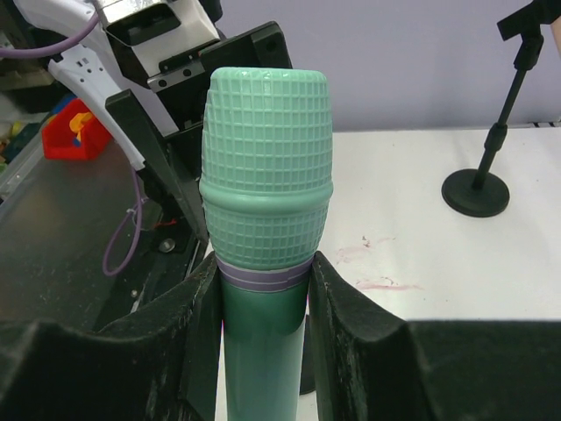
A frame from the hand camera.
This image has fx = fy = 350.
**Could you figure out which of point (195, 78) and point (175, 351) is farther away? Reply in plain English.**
Of point (195, 78) and point (175, 351), the one sitting further away is point (195, 78).

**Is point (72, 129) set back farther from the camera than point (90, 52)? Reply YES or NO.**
YES.

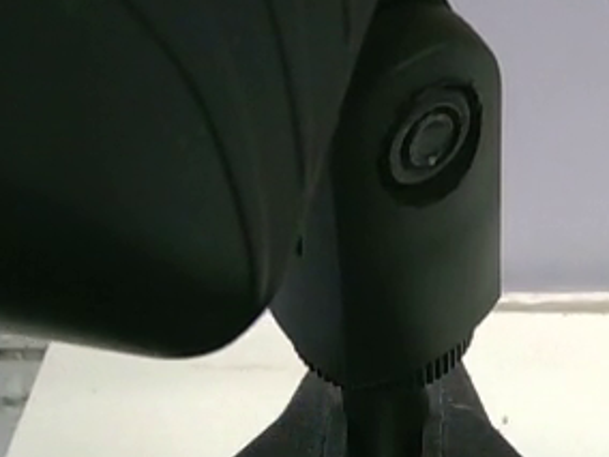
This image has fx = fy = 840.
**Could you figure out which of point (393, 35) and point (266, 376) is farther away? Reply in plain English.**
Of point (393, 35) and point (266, 376), the one sitting further away is point (266, 376).

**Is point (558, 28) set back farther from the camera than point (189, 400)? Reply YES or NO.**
NO.

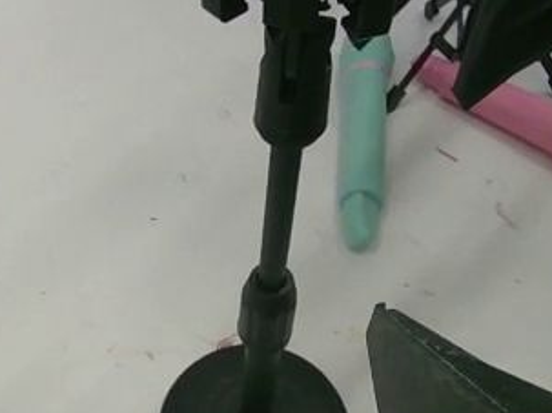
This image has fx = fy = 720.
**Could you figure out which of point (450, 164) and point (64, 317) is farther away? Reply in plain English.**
Of point (450, 164) and point (64, 317), the one sitting further away is point (450, 164).

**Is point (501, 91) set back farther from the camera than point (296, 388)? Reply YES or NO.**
YES.

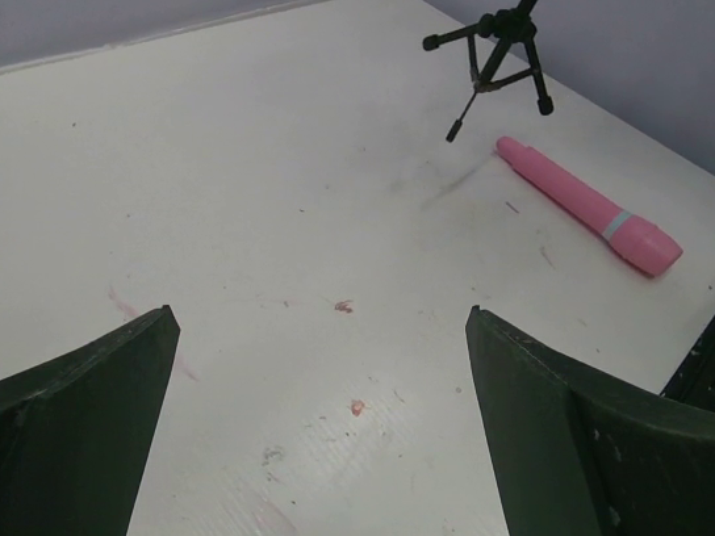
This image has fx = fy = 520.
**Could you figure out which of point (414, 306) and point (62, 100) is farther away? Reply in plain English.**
Of point (414, 306) and point (62, 100), the one sitting further away is point (62, 100).

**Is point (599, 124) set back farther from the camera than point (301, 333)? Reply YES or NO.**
YES.

